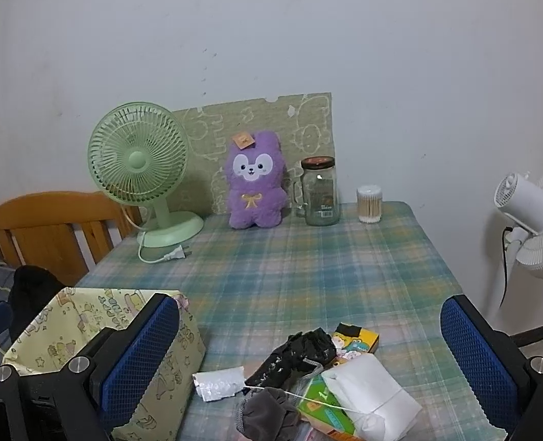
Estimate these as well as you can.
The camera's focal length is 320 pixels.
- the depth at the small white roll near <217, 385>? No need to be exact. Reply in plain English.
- The depth is 31 cm.
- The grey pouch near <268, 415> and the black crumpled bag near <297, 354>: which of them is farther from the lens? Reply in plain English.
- That would be the black crumpled bag.
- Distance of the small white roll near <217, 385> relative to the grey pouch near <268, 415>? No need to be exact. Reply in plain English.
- Approximately 11 cm.
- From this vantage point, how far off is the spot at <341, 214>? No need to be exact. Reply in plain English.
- Close to 72 cm.
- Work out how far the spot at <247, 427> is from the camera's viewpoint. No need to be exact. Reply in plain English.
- 23 cm or so.
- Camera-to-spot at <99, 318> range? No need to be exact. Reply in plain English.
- I'd estimate 36 cm.
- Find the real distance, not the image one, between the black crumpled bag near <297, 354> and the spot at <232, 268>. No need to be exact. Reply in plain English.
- 30 cm or so.
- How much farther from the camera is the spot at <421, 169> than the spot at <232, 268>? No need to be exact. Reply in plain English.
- 15 cm farther.
